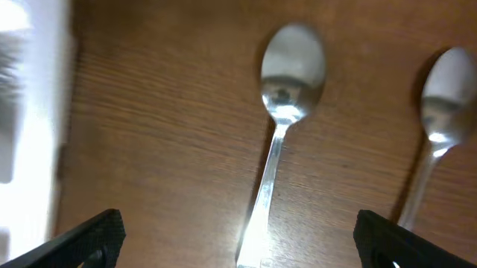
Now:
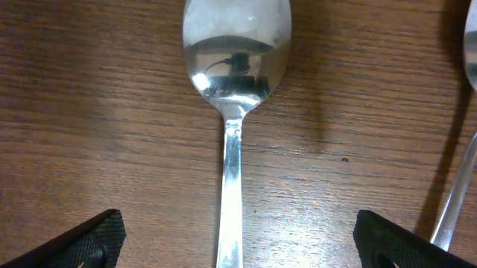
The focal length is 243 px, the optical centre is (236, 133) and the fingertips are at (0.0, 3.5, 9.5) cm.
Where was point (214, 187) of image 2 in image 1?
[255, 173]
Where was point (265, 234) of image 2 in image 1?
[283, 213]
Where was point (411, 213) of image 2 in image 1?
[385, 210]
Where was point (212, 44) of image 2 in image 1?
[277, 80]
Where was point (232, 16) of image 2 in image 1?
[292, 66]
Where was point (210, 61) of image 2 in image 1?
[273, 88]
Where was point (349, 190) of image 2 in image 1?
[345, 188]
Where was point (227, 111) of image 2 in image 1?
[279, 119]
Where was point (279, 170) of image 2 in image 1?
[300, 167]
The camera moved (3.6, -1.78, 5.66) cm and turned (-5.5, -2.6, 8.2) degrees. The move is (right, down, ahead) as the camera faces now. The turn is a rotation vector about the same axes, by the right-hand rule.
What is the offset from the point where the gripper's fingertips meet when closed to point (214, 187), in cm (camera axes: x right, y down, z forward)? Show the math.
In image 1: (255, 173)
Lens distortion: small
Without the rotation = (255, 173) rotated by (5.5, 2.6, -8.2) degrees = (270, 146)
Shift in x = 270 - 214 = 56 px
Pixels from centre = 270 - 236 = 34 px
Depth = (focal length * move right - pixels from centre * move ahead) / shift = (243 * 3.6 - 34 * 5.66) / 56 = (874.8 - 192.44) / 56 = 682.36 / 56 = 12.2 cm
Right of the camera = (x - centre x) * depth / focal length = (214 - 236) * 12.2 / 243 = -1.1 cm
Down from the camera = (y - centre y) * depth / focal length = (187 - 133) * 12.2 / 243 = 2.7 cm
Offset = (right, down, depth) - fingertips = (-1.1, 2.7, 12.2) - (0.0, 3.5, 9.5) = (-1.1, -0.8, 2.7) cm
Is that point where the fingertips would close? no
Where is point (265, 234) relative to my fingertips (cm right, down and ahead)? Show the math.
In image 1: (283, 213)
Lens distortion: small
Without the rotation = (283, 213) rotated by (5.5, 2.6, -8.2) degrees = (302, 181)
Shift in y = 181 - 234 = -53 px
Pixels from centre = 181 - 133 = 48 px
Depth = (focal length * move down - pixels from centre * move ahead) / shift = (243 * (-1.78) - 48 * 5.66) / (-53) = (-432.54 - 271.68) / (-53) = -704.22 / (-53) = 13.3 cm
Right of the camera = (x - centre x) * depth / focal length = (265 - 236) * 13.3 / 243 = 1.6 cm
Down from the camera = (y - centre y) * depth / focal length = (234 - 133) * 13.3 / 243 = 5.5 cm
Offset = (right, down, depth) - fingertips = (1.6, 5.5, 13.3) - (0.0, 3.5, 9.5) = (1.6, 2.0, 3.8) cm
Is that point where the fingertips would close? no
